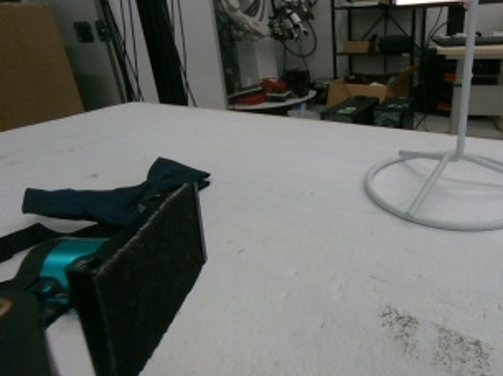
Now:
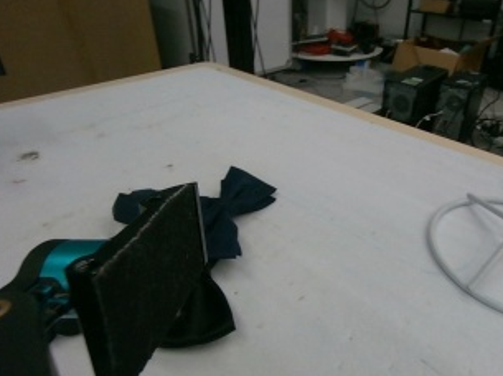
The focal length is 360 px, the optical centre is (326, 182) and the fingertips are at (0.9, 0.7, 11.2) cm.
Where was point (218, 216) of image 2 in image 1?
[144, 191]
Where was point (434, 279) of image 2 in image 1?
[376, 216]
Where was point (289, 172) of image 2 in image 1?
[222, 162]
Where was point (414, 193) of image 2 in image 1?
[349, 161]
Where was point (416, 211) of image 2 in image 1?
[352, 173]
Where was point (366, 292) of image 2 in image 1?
[309, 236]
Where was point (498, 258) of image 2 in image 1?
[433, 192]
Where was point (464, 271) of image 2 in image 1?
[404, 206]
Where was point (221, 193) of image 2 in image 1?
[148, 177]
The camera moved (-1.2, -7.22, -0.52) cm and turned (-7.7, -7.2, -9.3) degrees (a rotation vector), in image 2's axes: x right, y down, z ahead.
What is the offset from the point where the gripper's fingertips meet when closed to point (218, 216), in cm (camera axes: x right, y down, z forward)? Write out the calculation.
In image 1: (144, 191)
Lens distortion: small
Without the rotation = (144, 191) rotated by (7.7, 7.2, 9.3) degrees = (201, 119)
Disparity in y = 119 - 216 = -97 px
Pixels from centre = 119 - 182 = -63 px
Depth = (focal length * move down - pixels from centre * move ahead) / disparity = (360 * (-7.22) - (-63) * (-0.52)) / (-97) = (-2599.2 - 32.76) / (-97) = -2631.96 / (-97) = 27.1 cm
Right of the camera = (x - centre x) * depth / focal length = (218 - 326) * 27.1 / 360 = -8.1 cm
Down from the camera = (y - centre y) * depth / focal length = (216 - 182) * 27.1 / 360 = 2.6 cm
Offset = (right, down, depth) - fingertips = (-8.1, 2.6, 27.1) - (0.9, 0.7, 11.2) = (-9.0, 1.9, 15.9) cm
Between the fingers? no
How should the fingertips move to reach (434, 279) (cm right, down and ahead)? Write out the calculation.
In image 1: (376, 216)
Lens distortion: small
Without the rotation = (376, 216) rotated by (7.7, 7.2, 9.3) degrees = (420, 179)
Disparity in y = 179 - 279 = -100 px
Pixels from centre = 179 - 182 = -3 px
Depth = (focal length * move down - pixels from centre * move ahead) / disparity = (360 * (-7.22) - (-3) * (-0.52)) / (-100) = (-2599.2 - 1.56) / (-100) = -2600.76 / (-100) = 26.0 cm
Right of the camera = (x - centre x) * depth / focal length = (434 - 326) * 26.0 / 360 = 7.8 cm
Down from the camera = (y - centre y) * depth / focal length = (279 - 182) * 26.0 / 360 = 7.0 cm
Offset = (right, down, depth) - fingertips = (7.8, 7.0, 26.0) - (0.9, 0.7, 11.2) = (6.9, 6.3, 14.8) cm
Between the fingers? no
